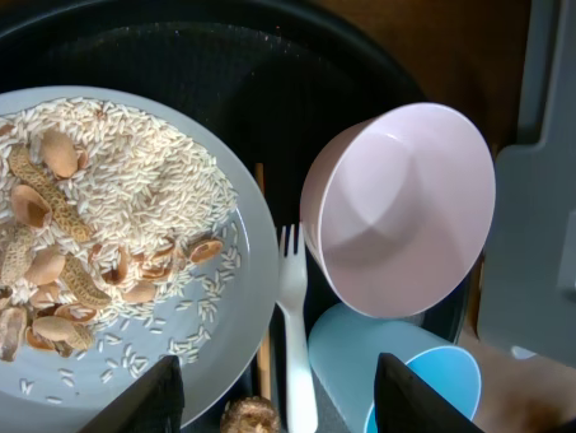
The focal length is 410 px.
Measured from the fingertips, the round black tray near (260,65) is 7 inches away.
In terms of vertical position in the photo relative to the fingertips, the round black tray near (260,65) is further up.
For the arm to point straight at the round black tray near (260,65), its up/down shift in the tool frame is 2 inches up.
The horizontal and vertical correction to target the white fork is 1 inch to the right and 6 inches down.
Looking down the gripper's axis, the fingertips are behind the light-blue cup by 5 inches.
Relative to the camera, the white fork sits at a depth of 11 inches.
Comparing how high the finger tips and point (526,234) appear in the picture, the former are lower.
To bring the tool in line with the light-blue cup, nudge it right.
